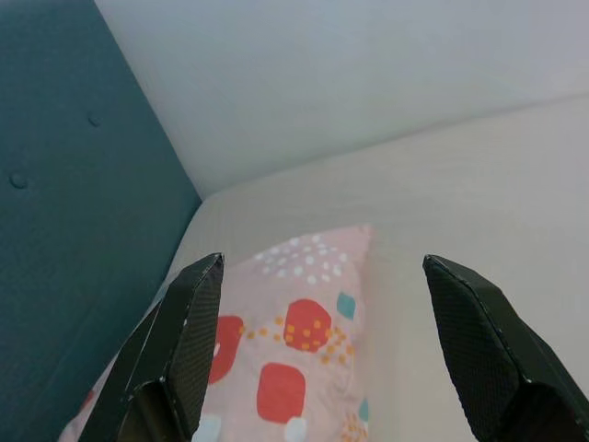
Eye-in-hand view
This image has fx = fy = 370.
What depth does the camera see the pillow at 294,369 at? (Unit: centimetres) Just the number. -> 38.8
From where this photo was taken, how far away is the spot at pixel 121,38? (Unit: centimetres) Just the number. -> 79.1
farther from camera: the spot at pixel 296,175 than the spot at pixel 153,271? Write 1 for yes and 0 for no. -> 1
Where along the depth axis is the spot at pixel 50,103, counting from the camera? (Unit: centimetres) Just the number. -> 57.9
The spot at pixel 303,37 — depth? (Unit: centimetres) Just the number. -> 78.9
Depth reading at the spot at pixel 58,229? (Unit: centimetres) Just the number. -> 55.1
